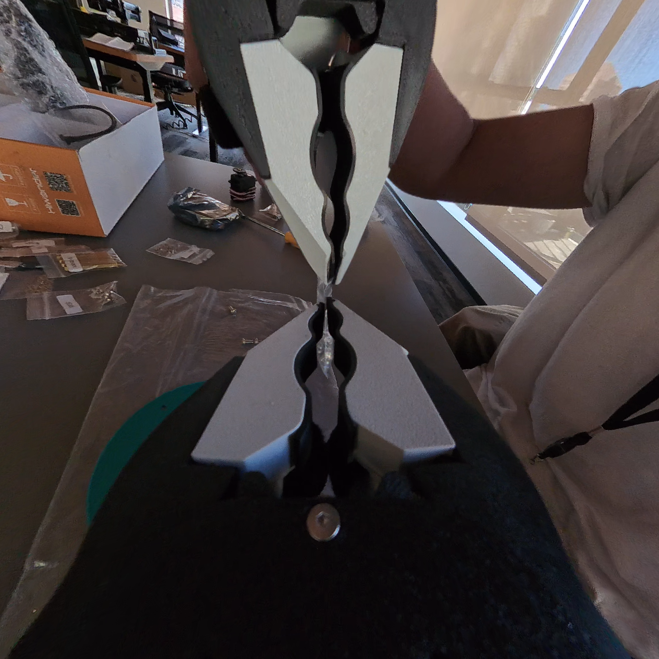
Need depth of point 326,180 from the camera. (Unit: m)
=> 0.156
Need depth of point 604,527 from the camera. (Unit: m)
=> 0.255
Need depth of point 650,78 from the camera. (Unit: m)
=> 1.224
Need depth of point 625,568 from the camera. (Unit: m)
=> 0.241
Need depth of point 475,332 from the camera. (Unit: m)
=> 0.526
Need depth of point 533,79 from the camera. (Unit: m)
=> 1.805
